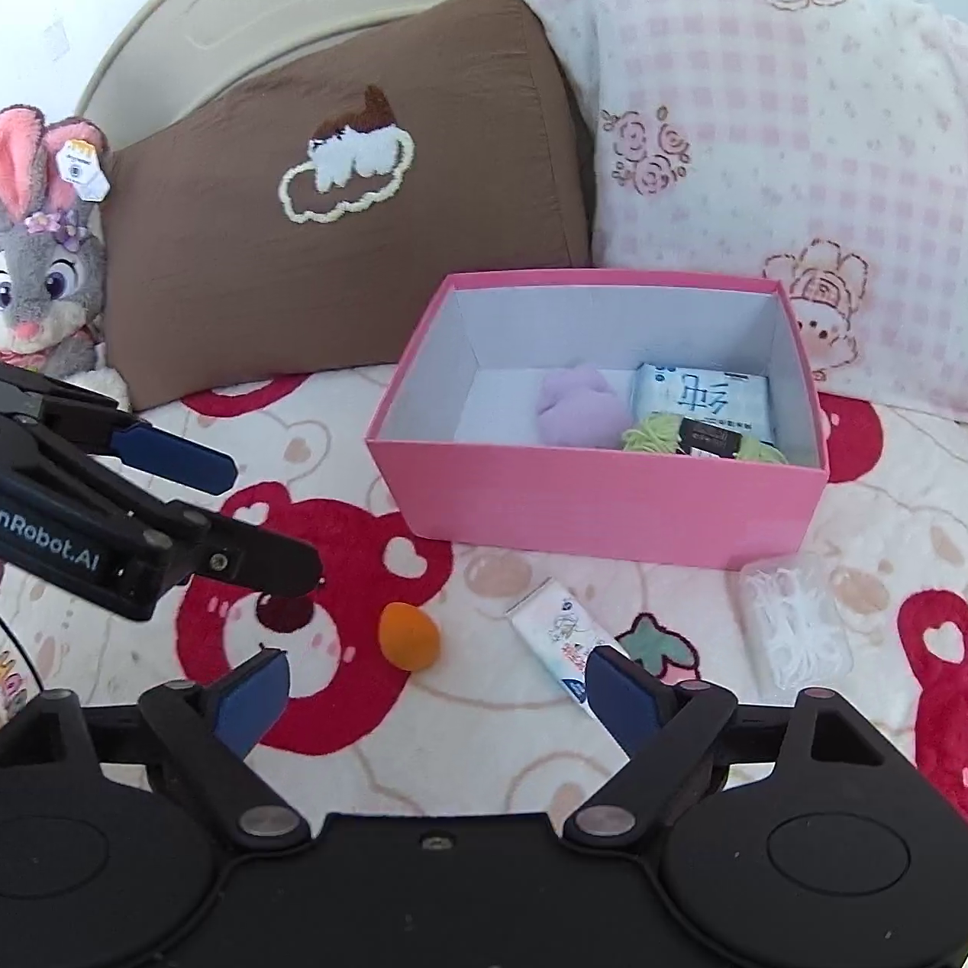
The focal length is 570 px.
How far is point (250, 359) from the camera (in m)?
0.59
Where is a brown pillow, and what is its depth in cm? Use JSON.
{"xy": [350, 228], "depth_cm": 45.7}
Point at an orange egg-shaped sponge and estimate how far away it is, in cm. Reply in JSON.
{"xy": [410, 635], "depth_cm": 36.4}
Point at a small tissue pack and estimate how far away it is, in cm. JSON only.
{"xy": [556, 625], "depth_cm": 34.8}
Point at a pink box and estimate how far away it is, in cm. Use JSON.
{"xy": [594, 503], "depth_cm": 33.8}
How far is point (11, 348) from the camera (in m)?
0.54
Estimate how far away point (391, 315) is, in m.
0.51
